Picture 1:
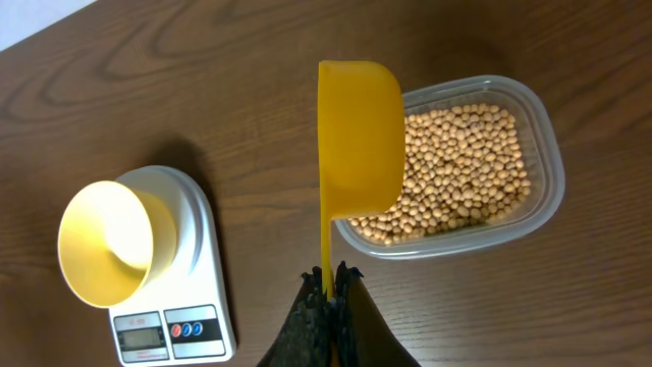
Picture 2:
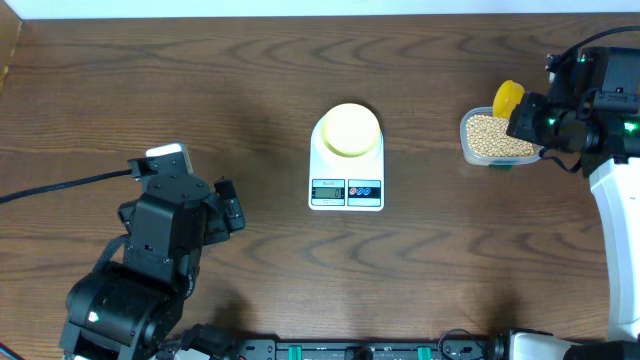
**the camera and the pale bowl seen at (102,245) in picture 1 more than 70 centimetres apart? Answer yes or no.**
No.

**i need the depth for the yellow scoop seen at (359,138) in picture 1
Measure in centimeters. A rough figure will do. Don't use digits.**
Ten centimetres.

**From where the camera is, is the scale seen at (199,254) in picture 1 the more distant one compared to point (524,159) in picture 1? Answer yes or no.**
Yes.

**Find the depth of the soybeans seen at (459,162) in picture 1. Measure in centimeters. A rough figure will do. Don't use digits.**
Twenty-six centimetres.

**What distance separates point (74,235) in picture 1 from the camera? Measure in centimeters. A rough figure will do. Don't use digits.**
Thirty-three centimetres.

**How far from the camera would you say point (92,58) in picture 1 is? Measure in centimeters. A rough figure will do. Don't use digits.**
Forty-five centimetres.

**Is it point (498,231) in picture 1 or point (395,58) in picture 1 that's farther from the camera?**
Point (395,58) in picture 1.

